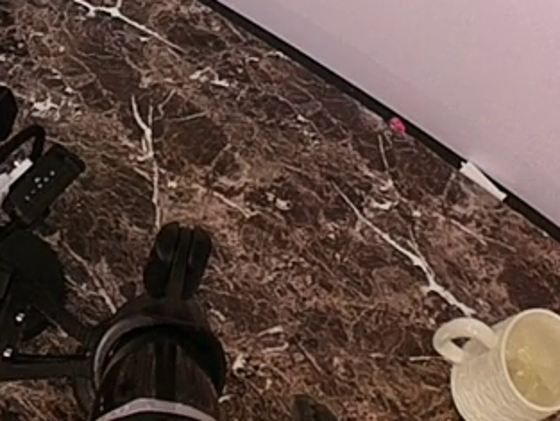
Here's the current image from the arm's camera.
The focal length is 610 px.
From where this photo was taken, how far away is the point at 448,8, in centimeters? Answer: 57.5 centimeters, roughly.
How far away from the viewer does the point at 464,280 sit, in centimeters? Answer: 60.9 centimeters or so.
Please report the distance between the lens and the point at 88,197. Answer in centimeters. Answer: 55.7 centimeters.
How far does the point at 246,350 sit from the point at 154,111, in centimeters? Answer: They're about 26.4 centimeters apart.
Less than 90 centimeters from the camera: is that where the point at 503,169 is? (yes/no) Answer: Yes.
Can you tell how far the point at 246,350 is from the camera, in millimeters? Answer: About 524 millimeters from the camera.
